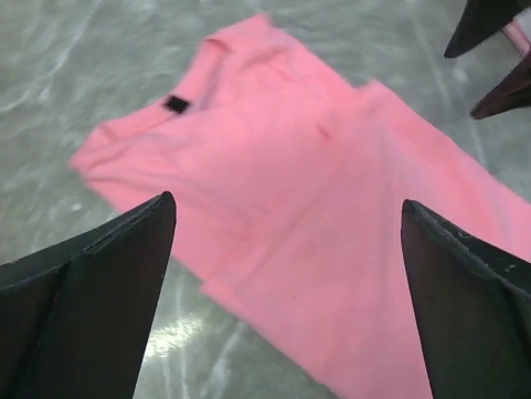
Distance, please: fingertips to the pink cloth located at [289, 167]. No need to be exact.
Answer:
About 256 mm.
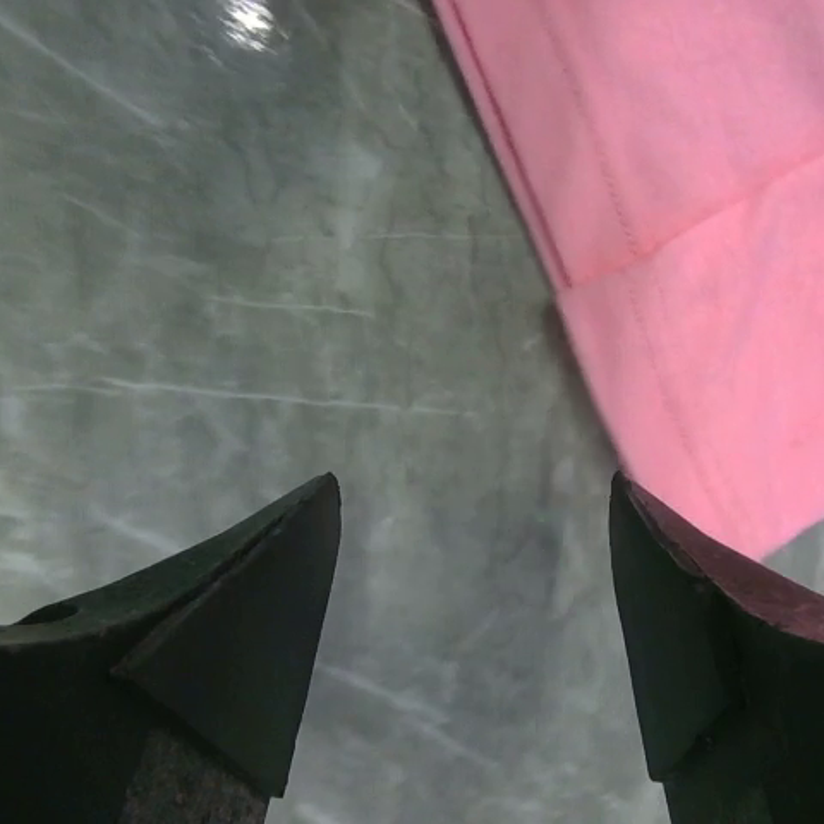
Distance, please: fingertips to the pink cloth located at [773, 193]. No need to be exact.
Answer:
About 105 mm.
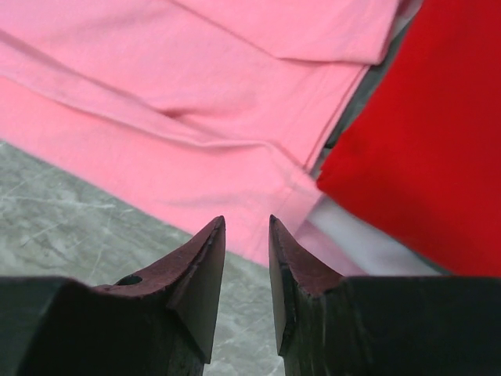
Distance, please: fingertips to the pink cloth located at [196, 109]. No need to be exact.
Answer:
About 118 mm.
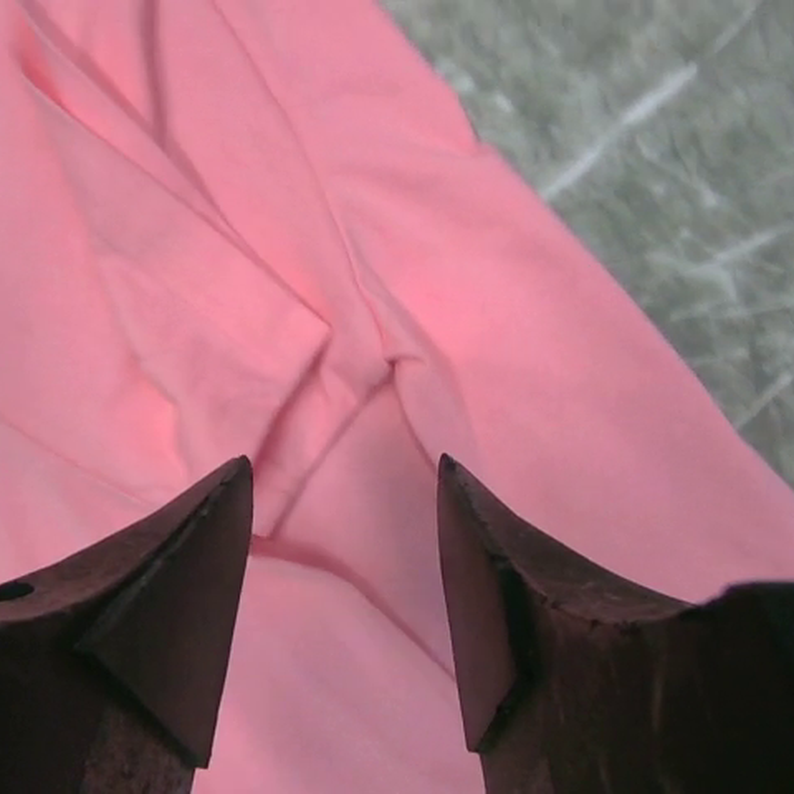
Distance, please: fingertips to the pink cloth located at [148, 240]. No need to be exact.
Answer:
About 111 mm.
